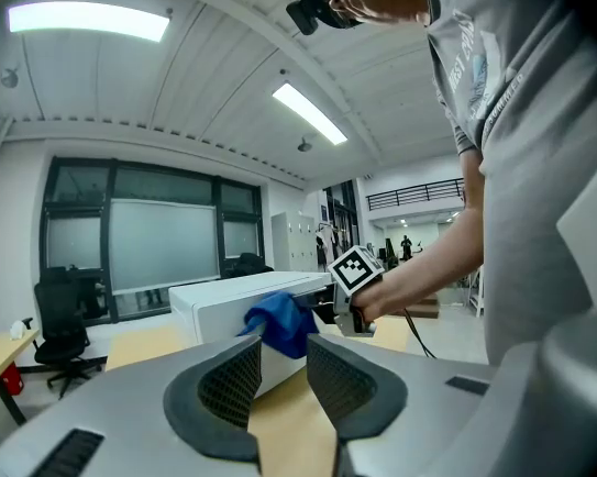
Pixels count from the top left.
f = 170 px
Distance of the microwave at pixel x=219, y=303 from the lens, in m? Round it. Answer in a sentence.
The microwave at pixel x=219, y=303 sits 0.26 meters from the camera.
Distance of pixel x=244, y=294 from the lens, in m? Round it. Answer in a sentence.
Pixel x=244, y=294 sits 0.32 meters from the camera.
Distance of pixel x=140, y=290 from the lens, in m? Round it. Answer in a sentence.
Pixel x=140, y=290 sits 1.66 meters from the camera.
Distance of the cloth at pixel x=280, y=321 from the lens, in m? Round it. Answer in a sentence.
The cloth at pixel x=280, y=321 sits 0.28 meters from the camera.
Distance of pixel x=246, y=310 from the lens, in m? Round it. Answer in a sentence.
Pixel x=246, y=310 sits 0.30 meters from the camera.
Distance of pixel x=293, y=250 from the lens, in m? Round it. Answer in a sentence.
Pixel x=293, y=250 sits 3.04 meters from the camera.
